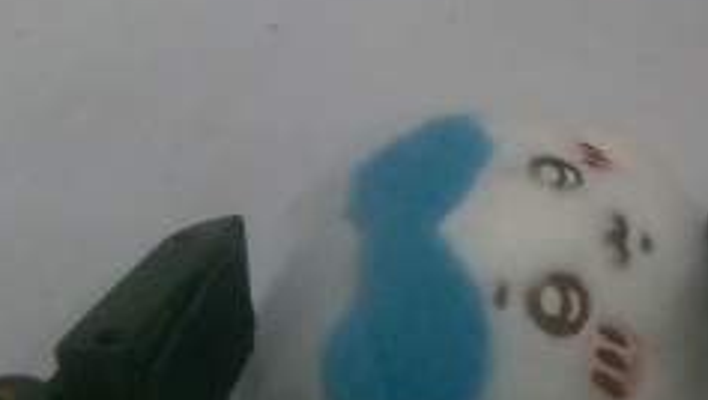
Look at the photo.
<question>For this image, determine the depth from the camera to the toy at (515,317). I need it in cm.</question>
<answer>roughly 8 cm</answer>
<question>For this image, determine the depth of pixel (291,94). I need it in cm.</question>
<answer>roughly 14 cm</answer>
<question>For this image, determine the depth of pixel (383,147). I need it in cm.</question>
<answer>roughly 13 cm</answer>
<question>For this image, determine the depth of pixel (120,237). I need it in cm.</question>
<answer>roughly 12 cm</answer>
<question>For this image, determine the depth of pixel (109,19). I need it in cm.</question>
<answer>roughly 15 cm</answer>
